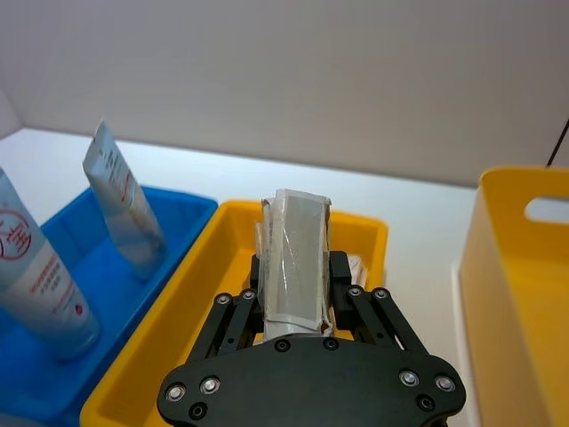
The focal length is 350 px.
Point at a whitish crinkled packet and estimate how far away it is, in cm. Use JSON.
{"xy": [298, 227], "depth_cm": 14.9}
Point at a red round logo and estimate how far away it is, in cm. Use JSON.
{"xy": [13, 235], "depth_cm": 25.0}
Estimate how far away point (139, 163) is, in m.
0.575
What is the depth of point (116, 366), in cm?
24.3
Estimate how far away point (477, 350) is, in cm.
27.1
